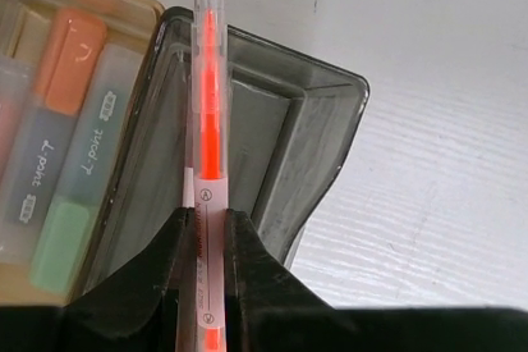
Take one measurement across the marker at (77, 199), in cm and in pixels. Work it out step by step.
True size ≈ 11.4 cm
Edge pixels: (48, 291), (126, 49)
Apparent size = √((126 − 48)² + (291 − 49)²) = 254 px
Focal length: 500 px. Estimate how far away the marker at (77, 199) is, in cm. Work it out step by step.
Distance = focal length × true size / apparent size = 500 × 11.4 / 254 = 22.4 cm
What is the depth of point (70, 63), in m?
0.216
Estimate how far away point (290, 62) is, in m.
0.188
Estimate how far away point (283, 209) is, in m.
0.227
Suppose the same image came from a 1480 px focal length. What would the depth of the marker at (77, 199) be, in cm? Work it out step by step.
Distance = focal length × true size / apparent size = 1480 × 11.4 / 254 = 66.4 cm
